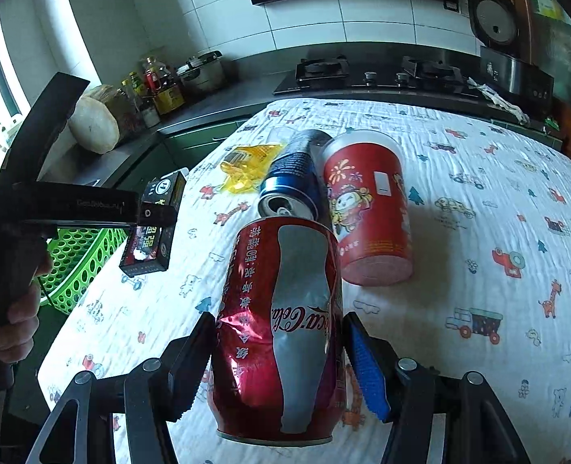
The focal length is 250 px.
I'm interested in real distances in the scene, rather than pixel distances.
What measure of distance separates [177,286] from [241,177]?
14.6 cm

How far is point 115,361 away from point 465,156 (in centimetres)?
53.0

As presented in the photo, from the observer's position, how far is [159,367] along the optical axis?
64 mm

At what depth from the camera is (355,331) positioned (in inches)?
3.70

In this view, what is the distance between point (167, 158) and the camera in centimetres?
86.2

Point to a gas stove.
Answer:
(380, 74)

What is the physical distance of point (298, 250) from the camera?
10.9cm

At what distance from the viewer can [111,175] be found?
61.2 cm

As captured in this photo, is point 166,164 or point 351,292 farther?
point 166,164

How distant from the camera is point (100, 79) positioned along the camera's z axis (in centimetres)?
70.6

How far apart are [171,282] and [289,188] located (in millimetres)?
160

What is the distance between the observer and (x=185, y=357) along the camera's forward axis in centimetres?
7.2

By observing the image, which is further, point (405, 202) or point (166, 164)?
point (166, 164)

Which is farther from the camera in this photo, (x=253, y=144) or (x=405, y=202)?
(x=253, y=144)

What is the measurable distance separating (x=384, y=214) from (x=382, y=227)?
10mm

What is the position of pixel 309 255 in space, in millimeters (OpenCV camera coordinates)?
(11, 10, 109)

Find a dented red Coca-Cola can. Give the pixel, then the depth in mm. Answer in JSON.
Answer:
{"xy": [282, 326], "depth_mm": 88}

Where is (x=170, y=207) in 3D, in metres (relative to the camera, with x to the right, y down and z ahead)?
(-0.094, -0.022, 0.189)

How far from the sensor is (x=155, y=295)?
0.238 metres

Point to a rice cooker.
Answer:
(513, 70)
